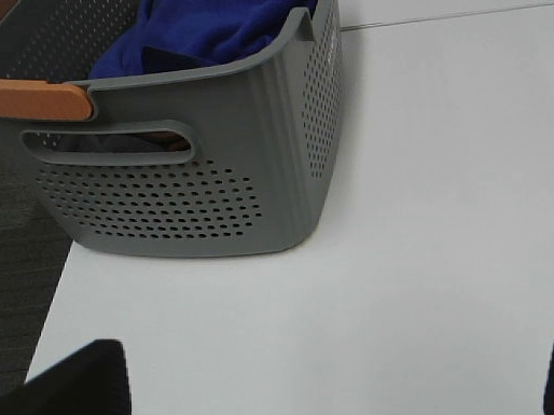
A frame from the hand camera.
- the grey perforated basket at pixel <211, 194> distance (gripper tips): 29.7 cm
